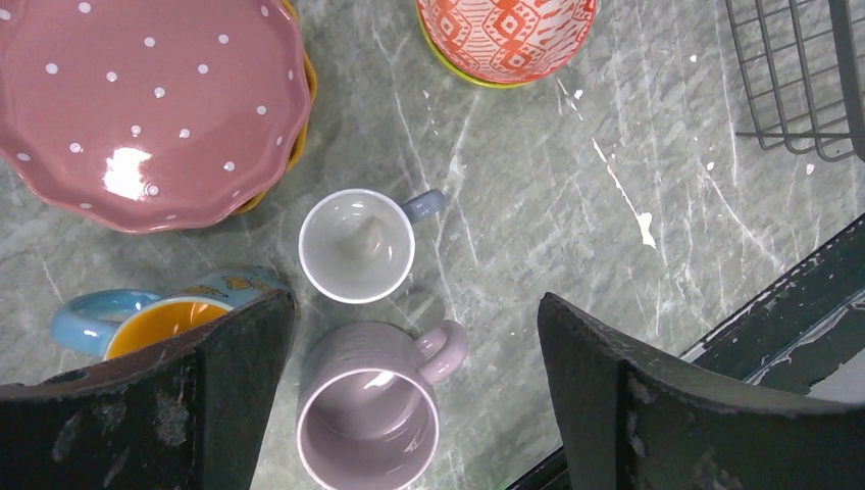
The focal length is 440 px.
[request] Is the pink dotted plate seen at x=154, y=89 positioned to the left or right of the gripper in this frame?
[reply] left
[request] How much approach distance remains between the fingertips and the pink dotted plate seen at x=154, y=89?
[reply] approx. 18.0 cm
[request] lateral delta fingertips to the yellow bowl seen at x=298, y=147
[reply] left by 9.0 cm
